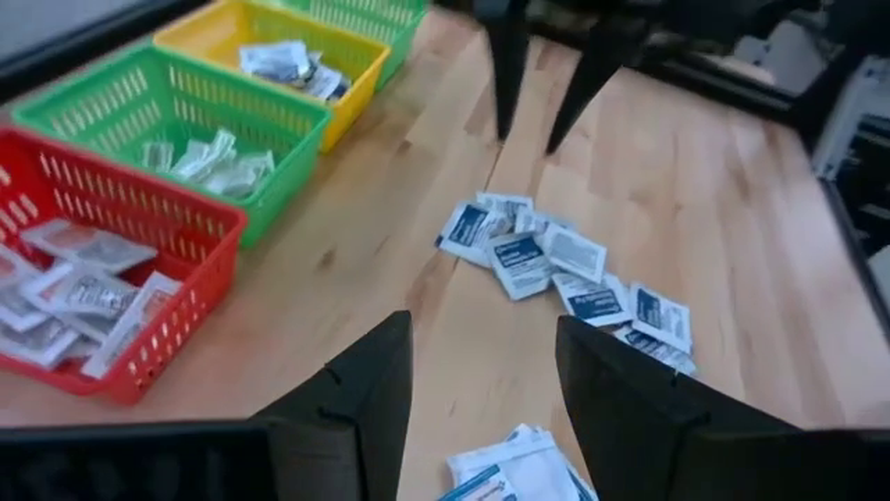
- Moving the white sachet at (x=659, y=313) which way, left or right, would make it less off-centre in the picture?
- Left.
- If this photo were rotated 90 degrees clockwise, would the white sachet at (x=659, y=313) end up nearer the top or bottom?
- Bottom.
